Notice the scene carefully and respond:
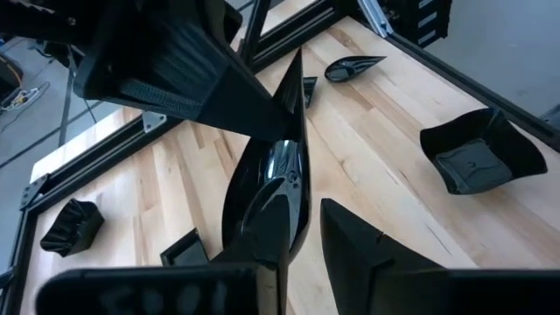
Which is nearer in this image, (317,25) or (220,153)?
(220,153)

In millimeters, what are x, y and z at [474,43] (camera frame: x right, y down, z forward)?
(871, -529, 1270)

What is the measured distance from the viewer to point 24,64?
379.1cm

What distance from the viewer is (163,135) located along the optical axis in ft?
1.78

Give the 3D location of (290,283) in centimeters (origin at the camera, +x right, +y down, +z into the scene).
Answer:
(0.8, 13.7, 31.4)

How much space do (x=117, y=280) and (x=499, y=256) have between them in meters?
0.32

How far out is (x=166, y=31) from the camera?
0.11 m

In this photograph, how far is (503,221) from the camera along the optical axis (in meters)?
0.27

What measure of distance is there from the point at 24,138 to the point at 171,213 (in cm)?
332.3

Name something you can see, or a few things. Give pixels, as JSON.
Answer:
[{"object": "teardrop plate", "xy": [272, 189]}]

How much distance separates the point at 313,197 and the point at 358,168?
6.7 cm

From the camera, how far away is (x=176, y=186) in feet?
1.50

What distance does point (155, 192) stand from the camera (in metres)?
0.47

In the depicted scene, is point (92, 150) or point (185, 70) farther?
point (92, 150)

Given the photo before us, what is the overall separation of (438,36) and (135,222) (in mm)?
732

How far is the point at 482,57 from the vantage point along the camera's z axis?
1.22 meters

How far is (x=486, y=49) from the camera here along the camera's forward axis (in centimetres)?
123.1

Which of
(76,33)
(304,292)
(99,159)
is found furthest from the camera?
(99,159)
